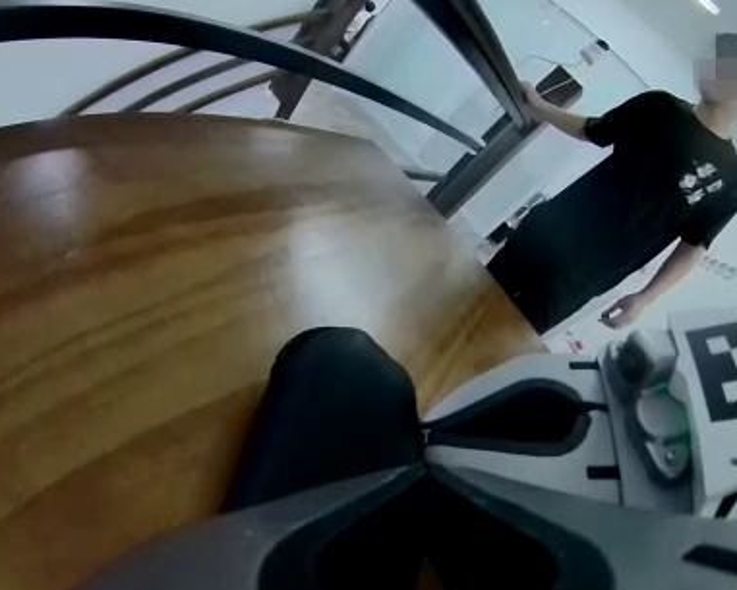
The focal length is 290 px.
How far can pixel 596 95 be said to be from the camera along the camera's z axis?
2.199 meters

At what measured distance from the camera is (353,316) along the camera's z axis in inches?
7.88

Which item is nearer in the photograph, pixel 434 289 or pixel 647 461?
pixel 647 461

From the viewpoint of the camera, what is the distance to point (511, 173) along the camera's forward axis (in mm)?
3220

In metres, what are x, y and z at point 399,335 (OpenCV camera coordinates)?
(0.023, 0.030, 0.214)

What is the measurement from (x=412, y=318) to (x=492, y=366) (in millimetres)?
98

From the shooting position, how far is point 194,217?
0.579 feet

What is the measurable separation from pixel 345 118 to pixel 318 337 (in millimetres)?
3434

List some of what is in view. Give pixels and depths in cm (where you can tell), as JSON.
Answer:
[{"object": "black shirt", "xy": [643, 198]}, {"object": "case", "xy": [324, 413], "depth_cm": 11.0}]

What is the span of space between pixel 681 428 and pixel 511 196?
3886 mm

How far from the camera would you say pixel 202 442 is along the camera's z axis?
108 millimetres

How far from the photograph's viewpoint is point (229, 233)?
0.607 ft

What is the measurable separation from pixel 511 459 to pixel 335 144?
15.37 inches

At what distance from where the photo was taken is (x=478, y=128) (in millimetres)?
3255

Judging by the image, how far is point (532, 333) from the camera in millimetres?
367

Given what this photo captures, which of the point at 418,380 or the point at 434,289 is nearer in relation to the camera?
the point at 418,380

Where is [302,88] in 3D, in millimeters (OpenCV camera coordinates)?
(-502, -1470, 1892)

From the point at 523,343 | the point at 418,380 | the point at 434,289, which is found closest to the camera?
the point at 418,380
